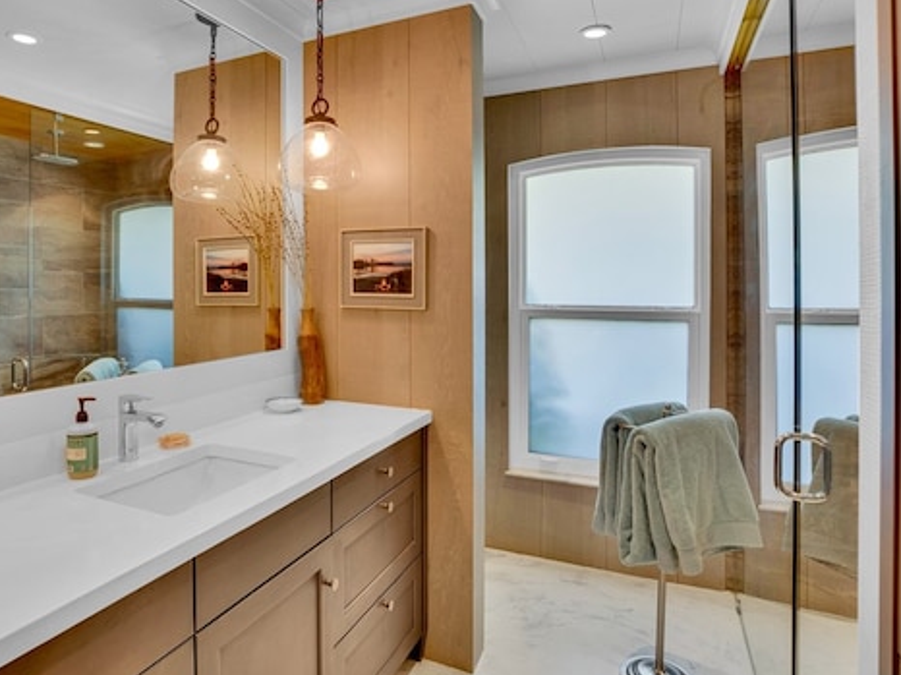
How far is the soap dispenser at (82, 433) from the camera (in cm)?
143.4
